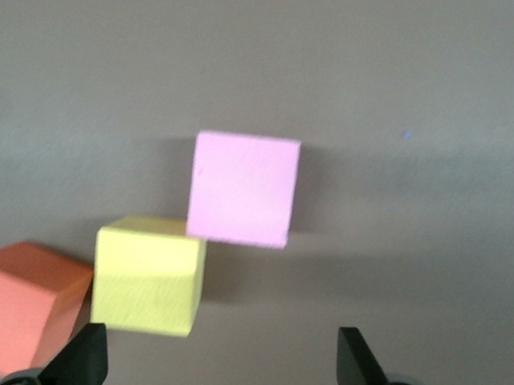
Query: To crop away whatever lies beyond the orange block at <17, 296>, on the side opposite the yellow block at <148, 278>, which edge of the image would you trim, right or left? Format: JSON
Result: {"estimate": "left"}
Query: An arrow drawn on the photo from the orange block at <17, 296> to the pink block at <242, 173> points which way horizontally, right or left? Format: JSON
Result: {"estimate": "right"}
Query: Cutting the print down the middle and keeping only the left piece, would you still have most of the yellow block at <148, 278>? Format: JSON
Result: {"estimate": "yes"}
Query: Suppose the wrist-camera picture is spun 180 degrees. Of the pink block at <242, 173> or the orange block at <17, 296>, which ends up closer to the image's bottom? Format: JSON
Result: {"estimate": "the pink block"}
